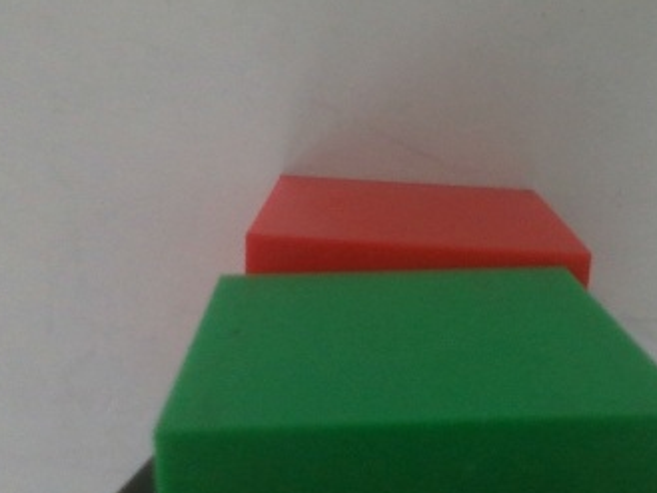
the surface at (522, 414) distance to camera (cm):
8.4
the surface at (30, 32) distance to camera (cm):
16.7
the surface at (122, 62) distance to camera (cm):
16.8
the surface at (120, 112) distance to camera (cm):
17.0
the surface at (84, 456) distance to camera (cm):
18.6
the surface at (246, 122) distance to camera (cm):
17.0
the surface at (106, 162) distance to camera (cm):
17.2
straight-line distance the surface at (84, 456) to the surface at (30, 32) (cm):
8.3
